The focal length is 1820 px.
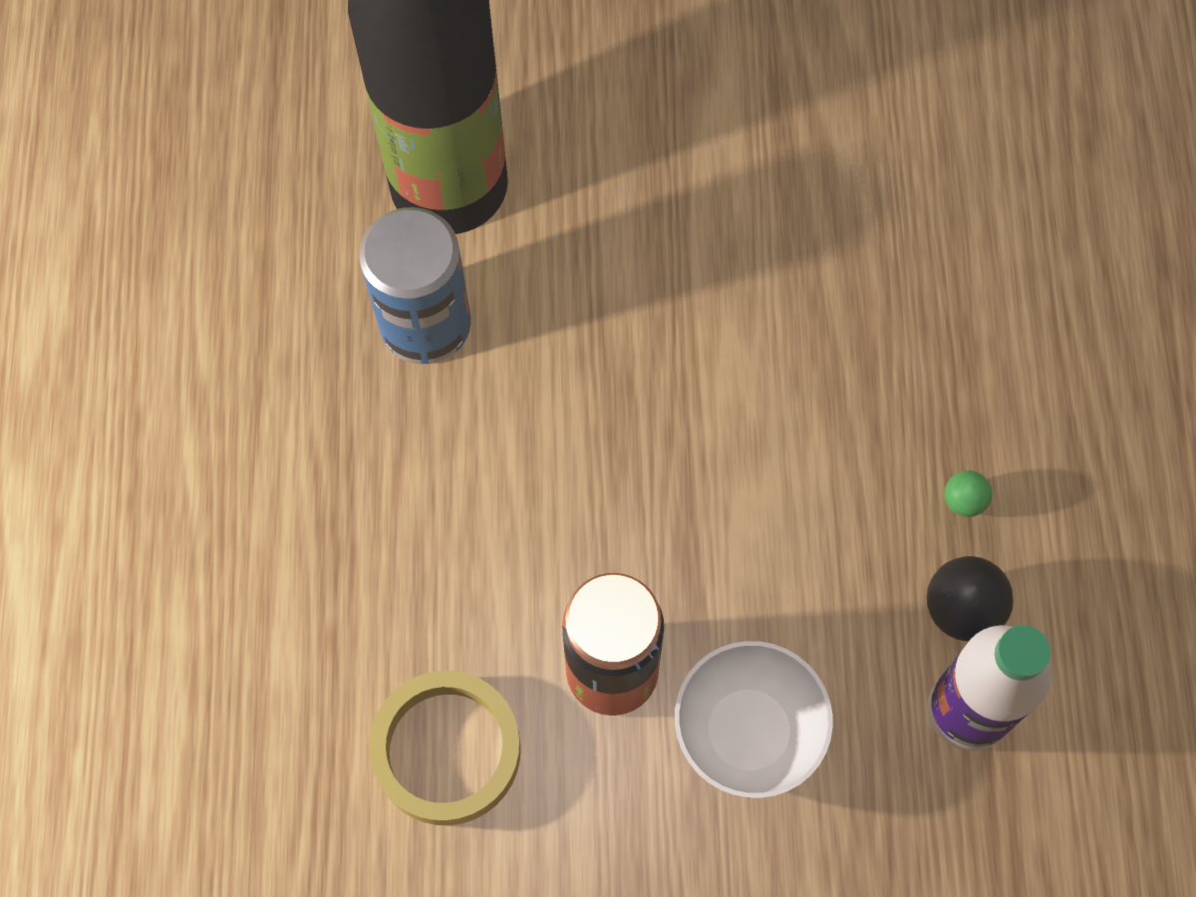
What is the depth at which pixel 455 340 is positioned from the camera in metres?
1.280

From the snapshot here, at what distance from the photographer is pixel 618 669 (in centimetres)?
108.9

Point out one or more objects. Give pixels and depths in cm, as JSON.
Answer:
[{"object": "bottle", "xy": [991, 687], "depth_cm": 108.1}, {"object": "ball", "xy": [969, 597], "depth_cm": 118.3}]

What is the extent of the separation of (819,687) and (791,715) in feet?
0.132

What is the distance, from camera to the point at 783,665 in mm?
1197

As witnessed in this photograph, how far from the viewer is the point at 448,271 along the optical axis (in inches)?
46.90

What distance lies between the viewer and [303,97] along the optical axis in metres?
1.373

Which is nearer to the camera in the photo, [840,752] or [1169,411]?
[840,752]

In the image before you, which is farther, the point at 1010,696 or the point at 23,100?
the point at 23,100

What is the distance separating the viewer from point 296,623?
123.6 centimetres

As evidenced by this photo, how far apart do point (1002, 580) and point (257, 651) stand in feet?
1.637

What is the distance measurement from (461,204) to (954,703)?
48.7 centimetres

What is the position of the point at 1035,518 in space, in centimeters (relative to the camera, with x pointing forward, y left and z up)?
(125.9, -30.3, -4.9)

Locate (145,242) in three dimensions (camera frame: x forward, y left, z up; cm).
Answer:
(133.3, 33.2, 15.1)

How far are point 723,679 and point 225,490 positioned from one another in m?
0.369

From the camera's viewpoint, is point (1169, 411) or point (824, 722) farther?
point (1169, 411)

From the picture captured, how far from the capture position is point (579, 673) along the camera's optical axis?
3.686 feet

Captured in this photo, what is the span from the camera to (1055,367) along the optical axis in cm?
129.7
